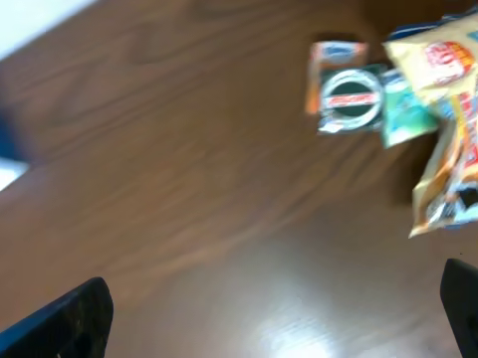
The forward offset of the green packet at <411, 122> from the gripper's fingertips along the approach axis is 9.9in.
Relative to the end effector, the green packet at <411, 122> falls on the right.
